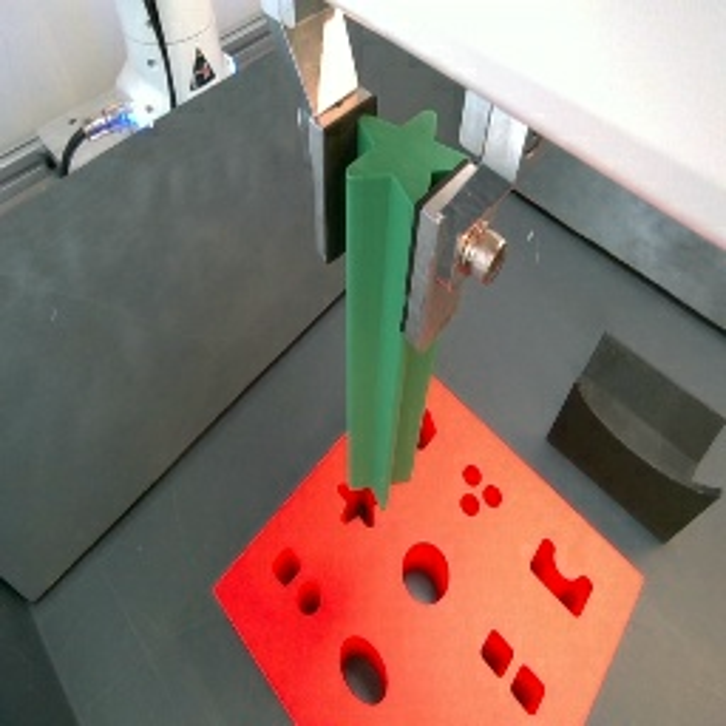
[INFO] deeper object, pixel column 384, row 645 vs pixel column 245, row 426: Pixel column 245, row 426
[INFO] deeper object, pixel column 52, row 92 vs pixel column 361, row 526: Pixel column 52, row 92
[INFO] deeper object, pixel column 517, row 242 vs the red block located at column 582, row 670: Pixel column 517, row 242
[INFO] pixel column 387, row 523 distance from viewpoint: 0.347 meters
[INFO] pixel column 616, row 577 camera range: 0.328 meters
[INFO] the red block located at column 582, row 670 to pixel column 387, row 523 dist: 0.152 meters
